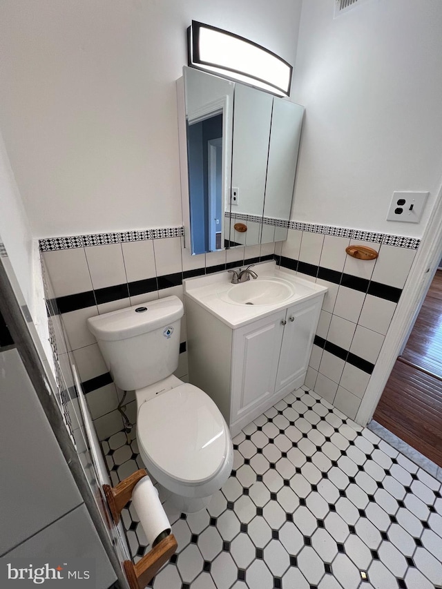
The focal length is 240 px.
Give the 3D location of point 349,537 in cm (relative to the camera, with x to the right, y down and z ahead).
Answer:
(57, 108, 108)

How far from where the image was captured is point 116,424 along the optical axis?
149cm

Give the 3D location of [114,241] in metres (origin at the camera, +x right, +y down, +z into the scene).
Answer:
(-0.50, -0.25, 1.14)

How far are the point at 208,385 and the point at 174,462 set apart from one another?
578 mm

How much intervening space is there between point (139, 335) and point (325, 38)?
69.8 inches

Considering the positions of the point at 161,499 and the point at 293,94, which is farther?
the point at 293,94

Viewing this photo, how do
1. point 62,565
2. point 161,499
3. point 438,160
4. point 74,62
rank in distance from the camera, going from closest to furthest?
point 62,565 < point 74,62 < point 438,160 < point 161,499

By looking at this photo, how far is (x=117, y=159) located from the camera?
1.05m

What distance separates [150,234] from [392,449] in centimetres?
185

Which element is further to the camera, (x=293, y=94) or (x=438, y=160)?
(x=293, y=94)

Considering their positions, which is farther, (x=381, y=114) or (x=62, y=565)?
(x=381, y=114)

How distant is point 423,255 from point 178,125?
4.24ft

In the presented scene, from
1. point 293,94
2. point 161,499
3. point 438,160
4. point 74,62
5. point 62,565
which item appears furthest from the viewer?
point 293,94

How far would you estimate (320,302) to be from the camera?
1578 mm

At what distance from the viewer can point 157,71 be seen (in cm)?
103

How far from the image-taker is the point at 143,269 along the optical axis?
1.26m

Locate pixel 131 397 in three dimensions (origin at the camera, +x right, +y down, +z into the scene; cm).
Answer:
(-54, 63, 148)

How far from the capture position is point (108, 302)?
1.21 m

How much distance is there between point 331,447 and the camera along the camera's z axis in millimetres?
1456

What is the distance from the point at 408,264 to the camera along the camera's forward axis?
1.18 m

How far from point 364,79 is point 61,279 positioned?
1675mm

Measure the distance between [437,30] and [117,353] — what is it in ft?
6.14

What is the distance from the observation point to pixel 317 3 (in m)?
1.26
